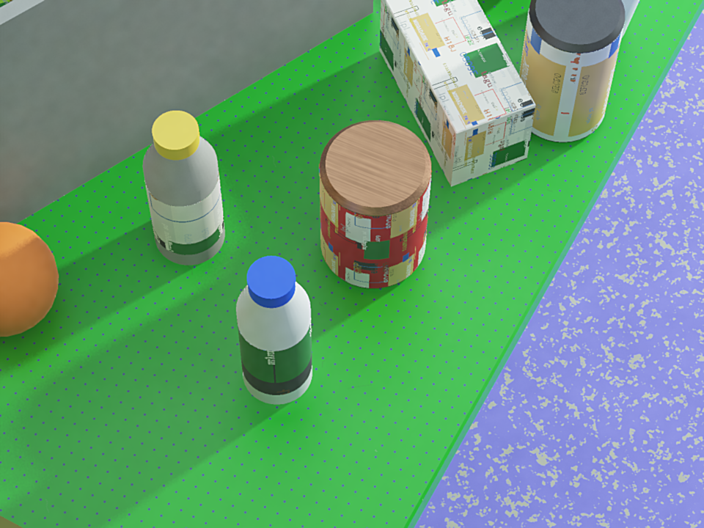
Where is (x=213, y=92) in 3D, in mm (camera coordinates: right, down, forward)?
(-101, -125, 1402)

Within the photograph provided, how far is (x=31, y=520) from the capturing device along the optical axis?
4.144 ft

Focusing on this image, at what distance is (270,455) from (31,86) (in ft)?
0.952

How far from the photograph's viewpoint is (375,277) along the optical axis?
1328 millimetres

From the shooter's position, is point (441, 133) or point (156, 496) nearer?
point (156, 496)

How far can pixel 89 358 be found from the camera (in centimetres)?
131.9

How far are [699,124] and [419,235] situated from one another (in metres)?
1.145

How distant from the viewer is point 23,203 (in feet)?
4.448

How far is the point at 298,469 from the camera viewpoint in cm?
128.1

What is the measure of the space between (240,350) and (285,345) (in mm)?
51

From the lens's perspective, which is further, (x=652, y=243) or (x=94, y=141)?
(x=652, y=243)

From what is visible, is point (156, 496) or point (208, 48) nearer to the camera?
point (156, 496)

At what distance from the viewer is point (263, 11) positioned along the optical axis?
1.362 m

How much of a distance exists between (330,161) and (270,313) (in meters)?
0.123

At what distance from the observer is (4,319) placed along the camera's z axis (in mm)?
1280

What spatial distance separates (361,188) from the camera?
4.126 ft

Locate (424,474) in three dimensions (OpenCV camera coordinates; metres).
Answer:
(0.048, 0.140, 1.280)
